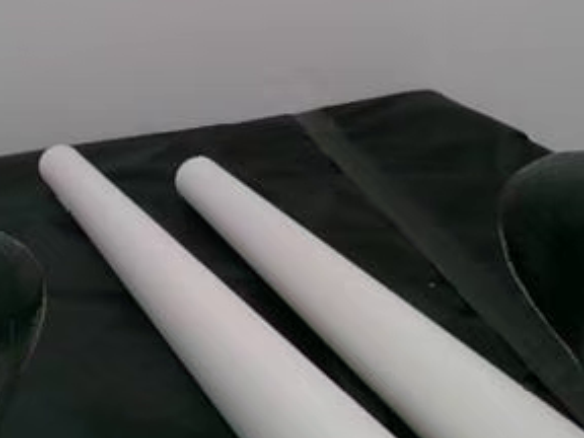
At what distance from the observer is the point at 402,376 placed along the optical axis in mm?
280

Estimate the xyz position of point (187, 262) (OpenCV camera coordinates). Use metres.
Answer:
(-0.042, 0.017, 0.325)

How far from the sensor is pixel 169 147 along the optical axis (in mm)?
498

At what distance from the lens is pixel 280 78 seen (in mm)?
505

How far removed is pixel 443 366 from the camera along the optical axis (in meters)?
0.274

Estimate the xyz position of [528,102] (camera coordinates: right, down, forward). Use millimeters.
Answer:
(152, -77, 547)

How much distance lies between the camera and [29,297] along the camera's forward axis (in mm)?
93

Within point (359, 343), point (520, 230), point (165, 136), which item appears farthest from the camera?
point (165, 136)

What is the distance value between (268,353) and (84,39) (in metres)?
0.273

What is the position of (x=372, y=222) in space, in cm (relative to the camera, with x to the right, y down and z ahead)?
(4.2, 0.1, 44.4)

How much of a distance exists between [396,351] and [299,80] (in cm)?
25.9

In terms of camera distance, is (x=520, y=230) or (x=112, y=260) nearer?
(x=520, y=230)

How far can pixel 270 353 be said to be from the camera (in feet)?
0.883

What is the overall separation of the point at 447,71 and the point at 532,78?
0.189ft

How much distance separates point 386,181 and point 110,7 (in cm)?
18.9

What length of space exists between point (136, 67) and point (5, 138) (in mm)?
91

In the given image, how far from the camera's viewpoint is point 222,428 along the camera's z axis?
0.296m

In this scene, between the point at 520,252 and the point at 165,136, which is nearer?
the point at 520,252

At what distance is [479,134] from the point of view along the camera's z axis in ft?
1.685

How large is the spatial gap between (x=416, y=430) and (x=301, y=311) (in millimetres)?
74

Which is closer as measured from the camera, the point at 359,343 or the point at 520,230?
the point at 520,230

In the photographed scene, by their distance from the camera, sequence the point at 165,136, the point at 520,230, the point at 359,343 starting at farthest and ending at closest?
1. the point at 165,136
2. the point at 359,343
3. the point at 520,230

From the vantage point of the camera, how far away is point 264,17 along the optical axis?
486 mm
